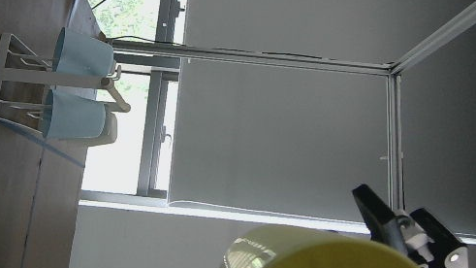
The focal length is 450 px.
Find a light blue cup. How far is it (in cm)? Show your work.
Location: (79, 54)
Endpoints: (81, 74), (87, 35)
Size in pixels = √((87 − 81)² + (74 − 35)²) = 39 px
True size ≈ 6.3 cm
Distance from the camera = focal length × true size / size in pixels = 450 × 6.3 / 39 = 72.7 cm
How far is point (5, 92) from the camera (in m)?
0.719
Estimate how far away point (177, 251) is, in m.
2.403
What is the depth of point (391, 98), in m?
1.382
